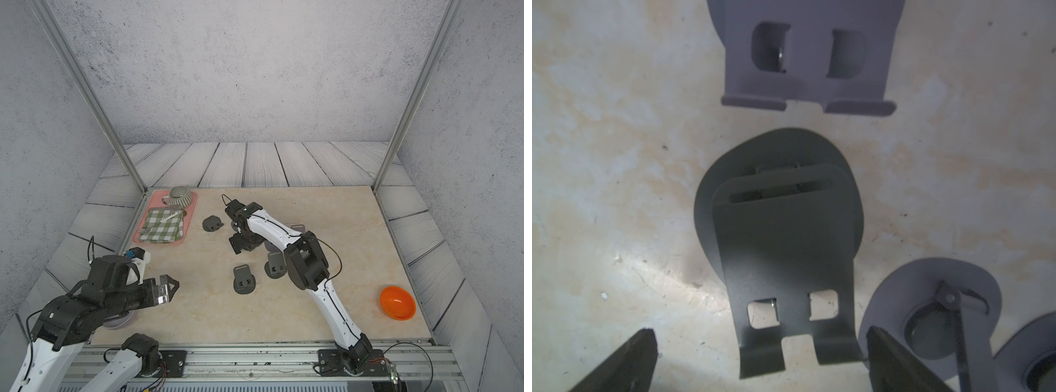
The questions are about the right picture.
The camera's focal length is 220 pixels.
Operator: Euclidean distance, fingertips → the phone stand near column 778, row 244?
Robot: 36 millimetres
